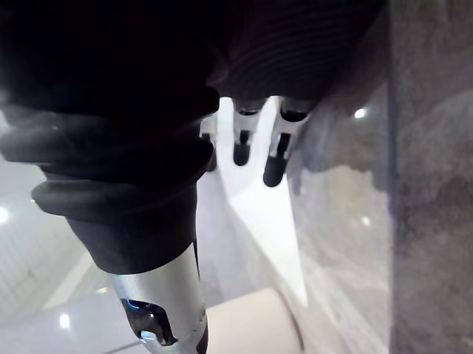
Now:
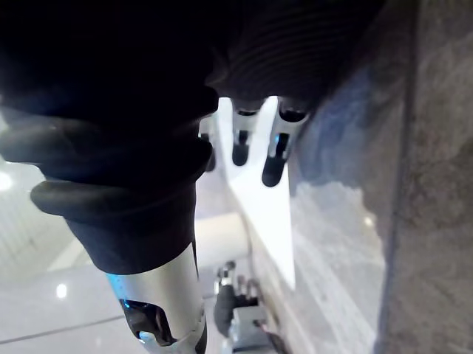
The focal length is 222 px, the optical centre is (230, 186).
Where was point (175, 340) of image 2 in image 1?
on the gripper
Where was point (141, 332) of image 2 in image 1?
on the gripper
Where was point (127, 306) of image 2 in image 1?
on the gripper
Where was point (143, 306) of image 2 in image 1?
on the gripper
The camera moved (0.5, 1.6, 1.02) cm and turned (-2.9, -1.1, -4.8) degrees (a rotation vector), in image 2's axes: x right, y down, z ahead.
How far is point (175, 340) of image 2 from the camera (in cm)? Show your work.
Match in image 1: it moves with the camera, so can't triangulate
Depth by eye: about 10.1 cm
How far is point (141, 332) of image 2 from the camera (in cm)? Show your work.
Match in image 1: it moves with the camera, so can't triangulate
Depth by eye: about 9.6 cm
